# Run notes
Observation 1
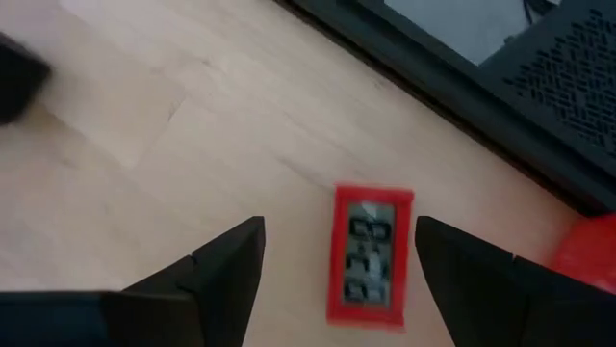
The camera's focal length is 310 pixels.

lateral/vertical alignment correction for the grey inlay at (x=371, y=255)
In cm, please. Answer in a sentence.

The end effector points straight at the grey inlay at (x=371, y=255) after shifting 1.6 centimeters right and 2.4 centimeters down.

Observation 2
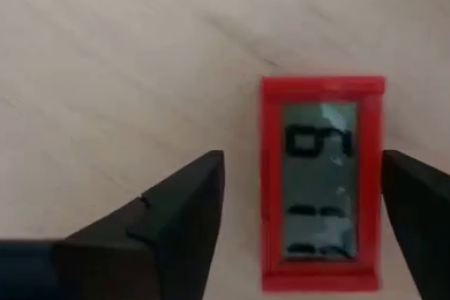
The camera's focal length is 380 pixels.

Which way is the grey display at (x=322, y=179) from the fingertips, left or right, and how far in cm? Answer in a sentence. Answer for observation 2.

The sideways correction needed to align the end effector with the grey display at (x=322, y=179) is 0.4 centimeters right.

